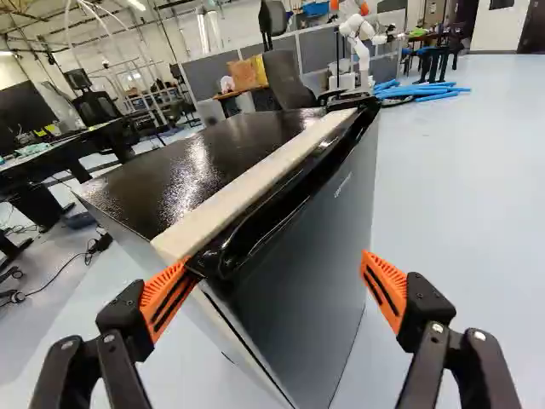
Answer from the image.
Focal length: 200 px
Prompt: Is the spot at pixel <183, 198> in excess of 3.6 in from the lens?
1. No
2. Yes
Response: 2. Yes

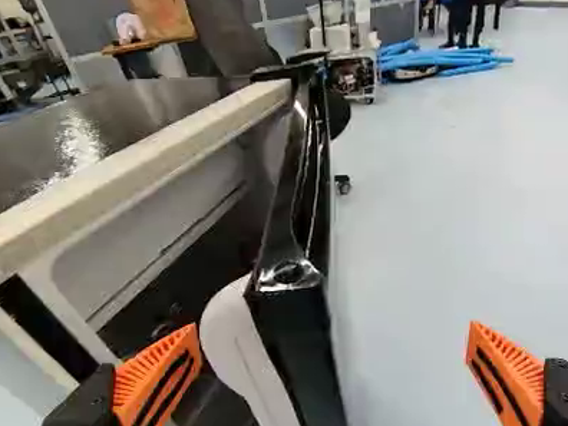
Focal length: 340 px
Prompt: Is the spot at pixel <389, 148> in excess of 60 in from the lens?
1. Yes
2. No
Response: 1. Yes

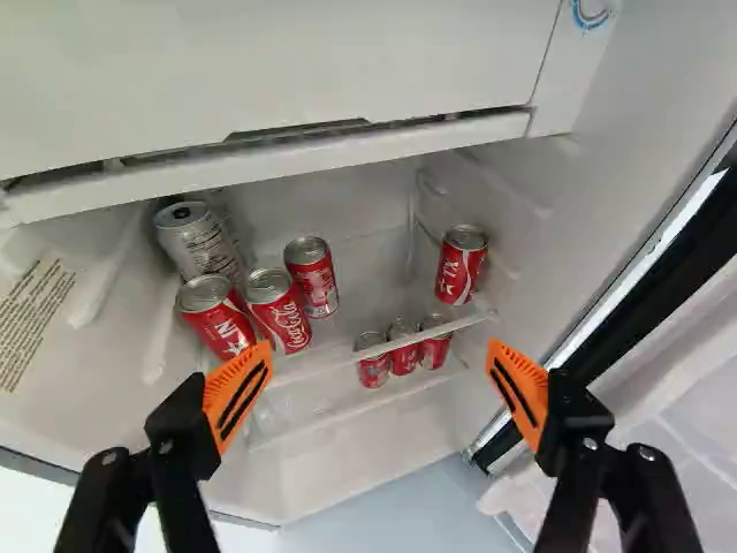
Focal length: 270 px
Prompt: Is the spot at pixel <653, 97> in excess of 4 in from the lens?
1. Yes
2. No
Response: 1. Yes

